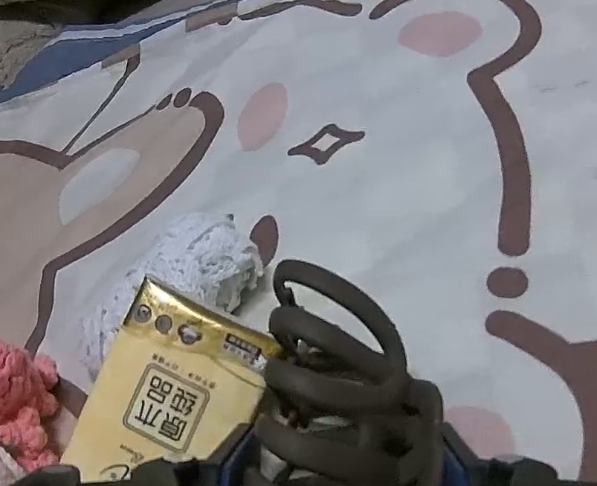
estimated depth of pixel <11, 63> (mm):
515
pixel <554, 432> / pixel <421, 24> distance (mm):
230
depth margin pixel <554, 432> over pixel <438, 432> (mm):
28
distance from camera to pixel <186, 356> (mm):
175
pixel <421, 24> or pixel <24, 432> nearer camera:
pixel <24, 432>
